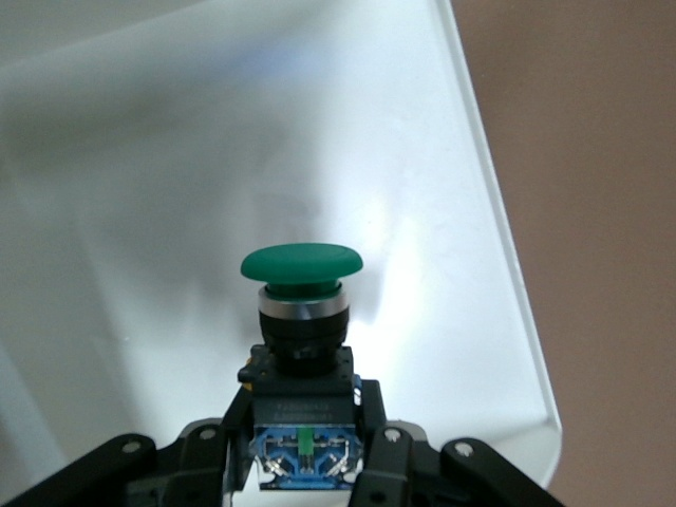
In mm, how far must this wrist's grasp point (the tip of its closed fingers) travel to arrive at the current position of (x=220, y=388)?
71

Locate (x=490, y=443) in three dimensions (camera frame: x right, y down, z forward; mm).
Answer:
(86, 108, 234)

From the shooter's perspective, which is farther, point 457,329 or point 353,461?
point 457,329

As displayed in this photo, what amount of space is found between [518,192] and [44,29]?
0.814 ft

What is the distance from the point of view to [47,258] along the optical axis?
0.193 meters

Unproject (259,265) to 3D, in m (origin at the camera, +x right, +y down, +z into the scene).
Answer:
(-0.026, 0.003, 0.131)

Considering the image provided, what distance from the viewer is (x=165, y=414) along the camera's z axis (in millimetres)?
211

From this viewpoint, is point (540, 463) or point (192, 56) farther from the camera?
point (540, 463)

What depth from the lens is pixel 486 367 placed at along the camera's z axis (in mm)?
229

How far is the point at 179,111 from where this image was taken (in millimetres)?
192

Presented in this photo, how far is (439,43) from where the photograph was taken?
210 mm

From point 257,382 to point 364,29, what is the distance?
17.2 centimetres

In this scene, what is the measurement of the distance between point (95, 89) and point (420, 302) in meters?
0.189

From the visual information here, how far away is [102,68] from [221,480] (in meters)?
0.184

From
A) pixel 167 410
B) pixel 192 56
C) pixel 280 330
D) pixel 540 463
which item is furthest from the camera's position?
pixel 540 463

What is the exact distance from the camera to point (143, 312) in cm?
20.1

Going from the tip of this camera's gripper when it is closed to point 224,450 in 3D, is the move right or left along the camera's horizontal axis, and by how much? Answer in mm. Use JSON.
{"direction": "left", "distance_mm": 21}

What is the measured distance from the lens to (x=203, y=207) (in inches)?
7.83

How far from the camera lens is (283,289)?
0.431 feet

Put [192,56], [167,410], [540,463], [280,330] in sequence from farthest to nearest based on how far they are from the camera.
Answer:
[540,463], [167,410], [192,56], [280,330]

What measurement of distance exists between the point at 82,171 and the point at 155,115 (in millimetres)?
43

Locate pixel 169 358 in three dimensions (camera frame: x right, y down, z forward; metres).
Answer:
(-0.087, 0.053, 0.207)

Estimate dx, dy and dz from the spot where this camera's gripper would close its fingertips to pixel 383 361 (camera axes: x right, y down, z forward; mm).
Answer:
(34, -2, 58)

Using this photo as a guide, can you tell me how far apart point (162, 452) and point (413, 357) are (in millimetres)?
141

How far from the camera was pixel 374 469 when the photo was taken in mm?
99

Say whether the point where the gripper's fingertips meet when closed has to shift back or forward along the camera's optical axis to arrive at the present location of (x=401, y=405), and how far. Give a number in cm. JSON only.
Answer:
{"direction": "forward", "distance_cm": 6.2}

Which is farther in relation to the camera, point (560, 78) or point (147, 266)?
point (560, 78)
